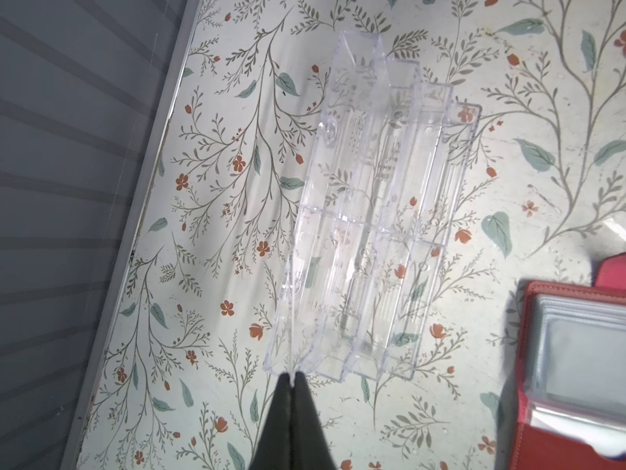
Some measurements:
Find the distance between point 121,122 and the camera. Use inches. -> 11.7 in
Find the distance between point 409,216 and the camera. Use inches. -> 9.5 in
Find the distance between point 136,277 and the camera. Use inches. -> 12.2 in
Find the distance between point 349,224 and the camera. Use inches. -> 10.0 in
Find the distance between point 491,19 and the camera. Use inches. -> 9.1 in
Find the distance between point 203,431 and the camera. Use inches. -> 11.2 in
